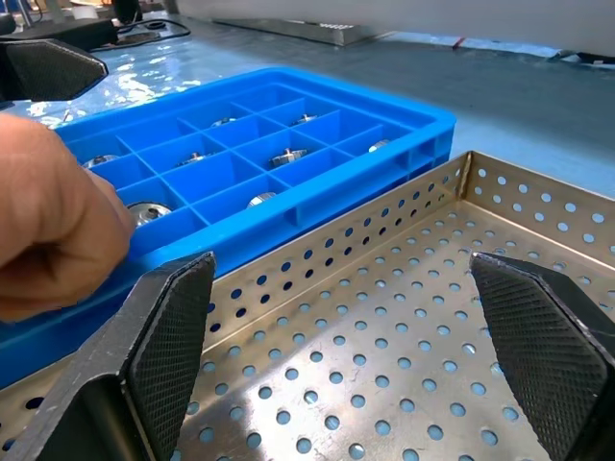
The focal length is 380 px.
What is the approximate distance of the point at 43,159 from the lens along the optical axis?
0.320 ft

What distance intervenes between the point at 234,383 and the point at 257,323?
36 millimetres

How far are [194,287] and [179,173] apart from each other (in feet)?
0.65

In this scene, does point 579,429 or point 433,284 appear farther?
point 433,284

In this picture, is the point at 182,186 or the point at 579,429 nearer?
the point at 579,429

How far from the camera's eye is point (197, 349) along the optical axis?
3.37 inches

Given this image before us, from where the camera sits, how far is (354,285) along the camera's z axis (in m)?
0.22

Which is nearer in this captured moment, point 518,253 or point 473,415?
point 473,415

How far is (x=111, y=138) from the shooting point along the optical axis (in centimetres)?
31.2

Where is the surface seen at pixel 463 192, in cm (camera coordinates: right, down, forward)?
(12.4, -2.9, 28.1)

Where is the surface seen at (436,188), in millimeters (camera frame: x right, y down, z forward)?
(95, -29, 259)

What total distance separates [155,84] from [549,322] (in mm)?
643

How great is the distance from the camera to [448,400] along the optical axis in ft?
0.55

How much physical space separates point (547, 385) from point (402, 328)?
0.13 meters

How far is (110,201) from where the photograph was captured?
0.454 ft

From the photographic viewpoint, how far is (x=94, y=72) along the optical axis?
16.5 cm

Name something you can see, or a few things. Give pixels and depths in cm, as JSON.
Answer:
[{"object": "steel tray", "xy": [404, 327], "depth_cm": 19.8}]

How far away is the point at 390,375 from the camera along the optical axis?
6.96 inches
